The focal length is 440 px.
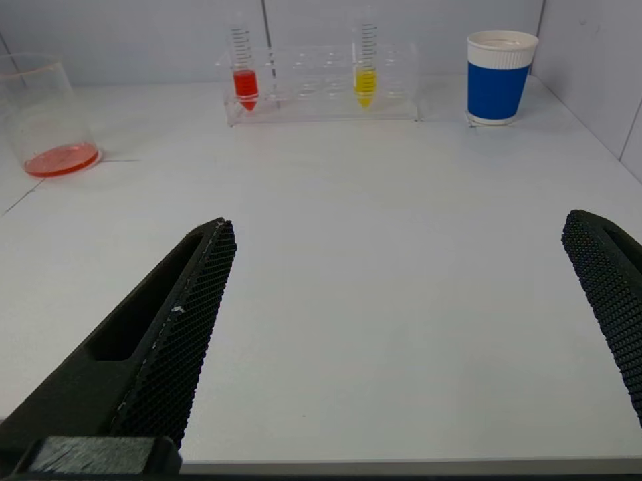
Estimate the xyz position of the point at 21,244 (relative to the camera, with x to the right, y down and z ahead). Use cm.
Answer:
(-24.7, 0.3, 38.6)

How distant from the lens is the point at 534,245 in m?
0.323

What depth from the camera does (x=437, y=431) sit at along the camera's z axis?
21.5 cm

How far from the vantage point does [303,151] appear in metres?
0.481

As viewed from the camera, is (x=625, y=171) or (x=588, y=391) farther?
(x=625, y=171)

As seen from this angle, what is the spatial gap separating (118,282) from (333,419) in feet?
0.648

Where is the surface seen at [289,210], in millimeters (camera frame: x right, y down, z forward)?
(-27, -26, 391)

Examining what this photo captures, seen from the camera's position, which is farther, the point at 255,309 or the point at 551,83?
the point at 551,83

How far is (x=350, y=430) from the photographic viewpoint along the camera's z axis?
0.727 ft

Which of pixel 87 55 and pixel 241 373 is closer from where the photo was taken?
pixel 241 373

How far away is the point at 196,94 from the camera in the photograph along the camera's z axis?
2.162ft

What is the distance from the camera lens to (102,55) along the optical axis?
0.698 m

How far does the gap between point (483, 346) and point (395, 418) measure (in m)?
0.072

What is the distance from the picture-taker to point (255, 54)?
66.7 cm

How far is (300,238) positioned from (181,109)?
0.354 meters

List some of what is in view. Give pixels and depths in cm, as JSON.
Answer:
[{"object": "table", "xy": [369, 234], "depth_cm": 35.3}]

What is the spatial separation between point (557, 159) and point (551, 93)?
19.4 cm

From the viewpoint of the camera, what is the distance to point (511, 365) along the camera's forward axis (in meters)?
0.241
